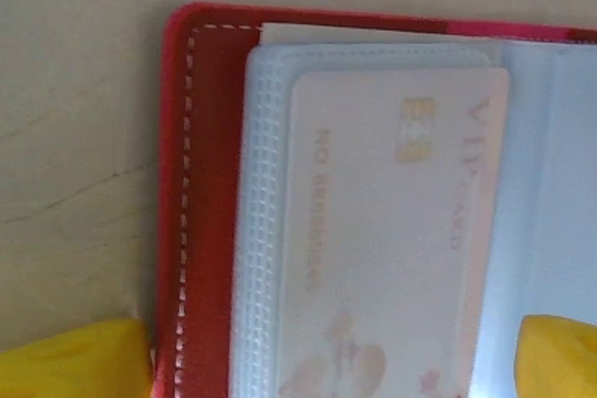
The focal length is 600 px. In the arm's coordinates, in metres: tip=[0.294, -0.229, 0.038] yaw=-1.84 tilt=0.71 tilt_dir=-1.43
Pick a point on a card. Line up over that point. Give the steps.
Card: pixel (391, 175)
Where the gripper would land: (312, 335)
Offset right in the image ≈ 0.015 m
Offset up in the image ≈ 0.024 m
Image right, in the arm's axes = (cos(yaw), sin(yaw)) = (cos(-1.84), sin(-1.84)) = (-0.266, -0.964)
Image up, in the arm's axes = (-sin(yaw), cos(yaw)) = (0.964, -0.266)
Move = offset right × image right + offset up × image up = 0.015 × (-0.266, -0.964) + 0.024 × (0.964, -0.266) = (0.019, -0.021) m
New position = tip + move = (0.294, -0.229) + (0.019, -0.021) = (0.313, -0.250) m
Distance to move = √(0.019² + (-0.021)²) = 0.028 m
Lined up already (within 0.02 m)? 0.028 ≥ 0.02, so no
